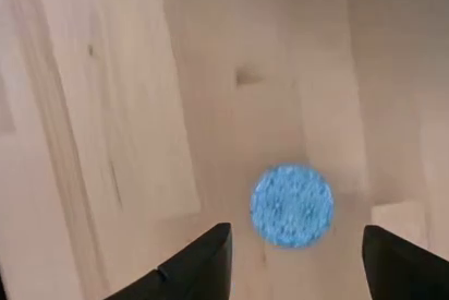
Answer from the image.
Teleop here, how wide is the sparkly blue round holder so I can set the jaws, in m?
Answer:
0.059 metres.
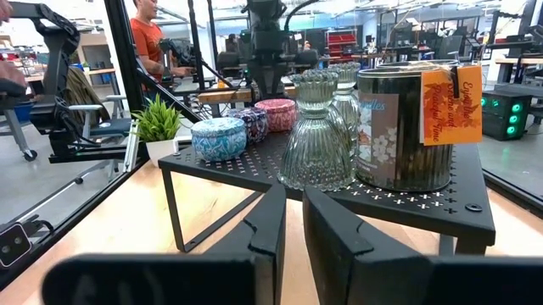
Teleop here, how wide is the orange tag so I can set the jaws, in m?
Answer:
0.038 metres.
